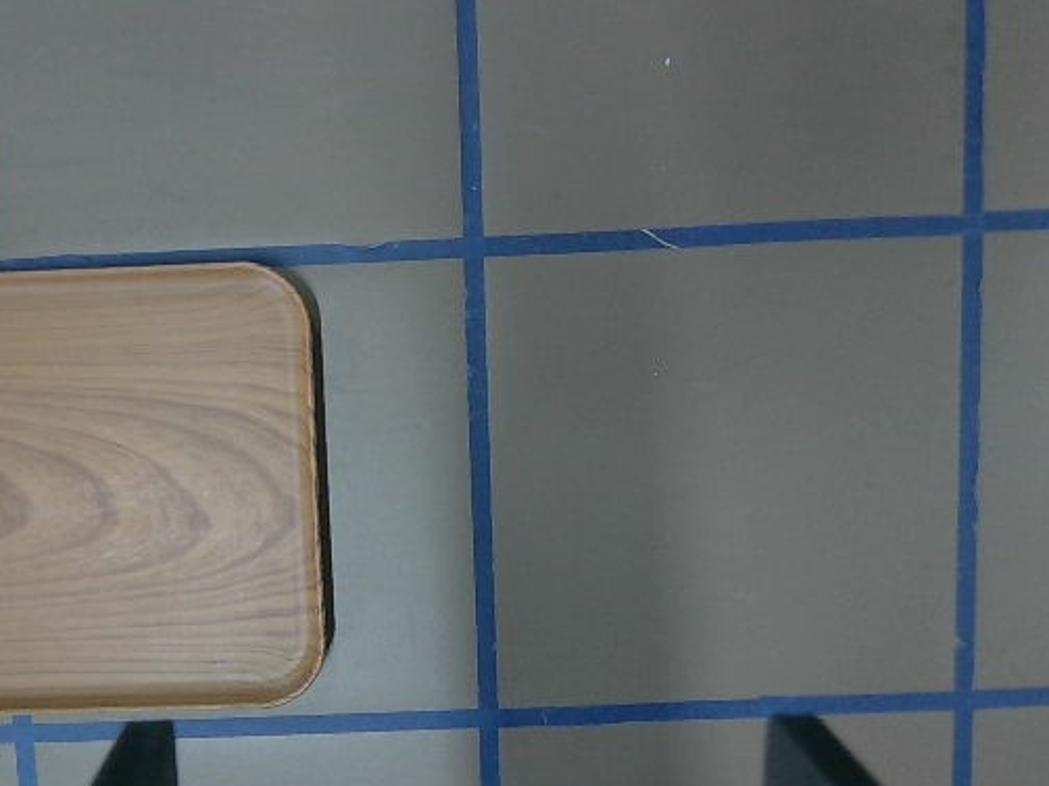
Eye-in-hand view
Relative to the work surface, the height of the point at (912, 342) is 0 inches.
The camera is 19 inches above the work surface.
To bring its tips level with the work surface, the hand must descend 13 inches.
